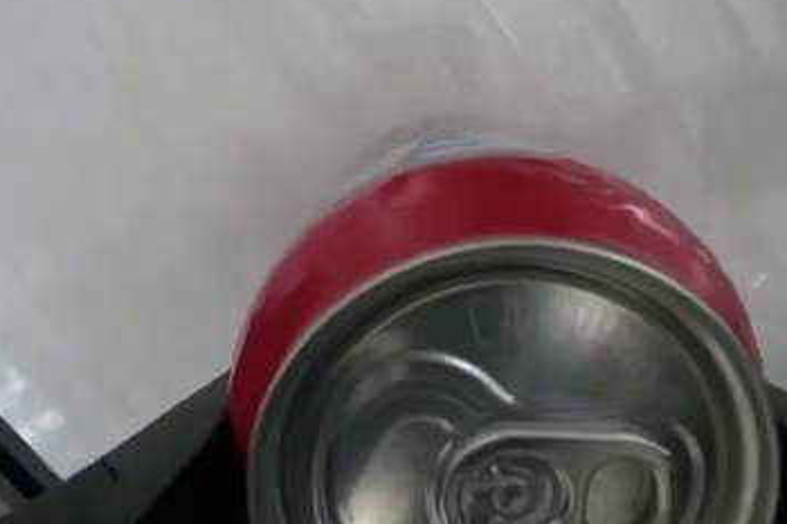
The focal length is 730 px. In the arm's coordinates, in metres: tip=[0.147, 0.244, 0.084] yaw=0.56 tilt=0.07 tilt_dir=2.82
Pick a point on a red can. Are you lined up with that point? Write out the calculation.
Red can: at (500, 437)
Where the gripper would land: (497, 407)
Offset right in the picture ~ 0.000 m
Offset up in the picture ~ 0.011 m, after correcting for the viewing angle (in raw pixels, the point is below the landing spot)
Picture right, in the arm's axes = (cos(yaw), sin(yaw)) = (cos(0.56), sin(0.56)) = (0.847, 0.531)
Picture up, in the arm's axes = (-sin(yaw), cos(yaw)) = (-0.531, 0.847)
Move = offset right * picture right + offset up * picture up = 0.000 * (0.847, 0.531) + 0.011 * (-0.531, 0.847) = (-0.006, 0.009) m
Goal = tip + move = (0.147, 0.244) + (-0.006, 0.009) = (0.141, 0.253) m
Length of the move = sqrt((-0.006)**2 + 0.009**2) = 0.011 m
Lined up (within 0.02 m)? 0.011 < 0.02, so yes
